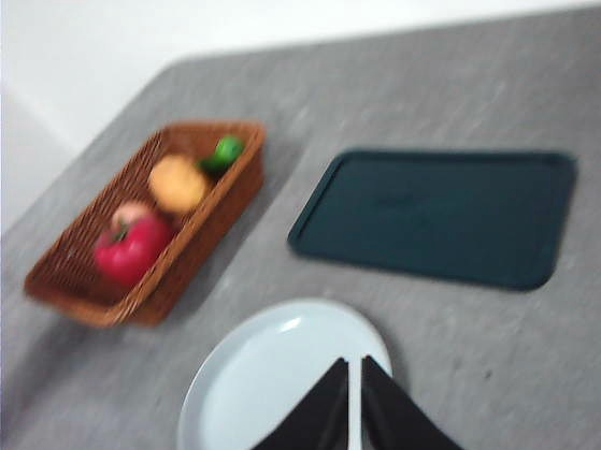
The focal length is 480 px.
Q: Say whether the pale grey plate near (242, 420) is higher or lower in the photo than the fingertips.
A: Lower.
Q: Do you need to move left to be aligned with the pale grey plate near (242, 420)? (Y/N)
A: Y.
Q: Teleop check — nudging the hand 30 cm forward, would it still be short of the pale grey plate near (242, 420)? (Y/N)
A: N.
